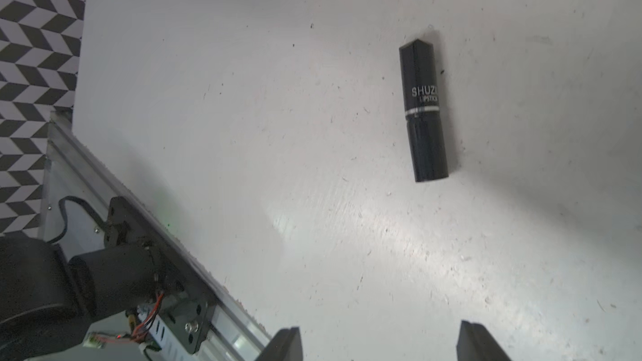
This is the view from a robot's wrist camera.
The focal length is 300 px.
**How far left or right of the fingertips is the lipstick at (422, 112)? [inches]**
1.2 to the right

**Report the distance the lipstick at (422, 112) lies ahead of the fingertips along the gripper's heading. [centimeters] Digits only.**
10.1

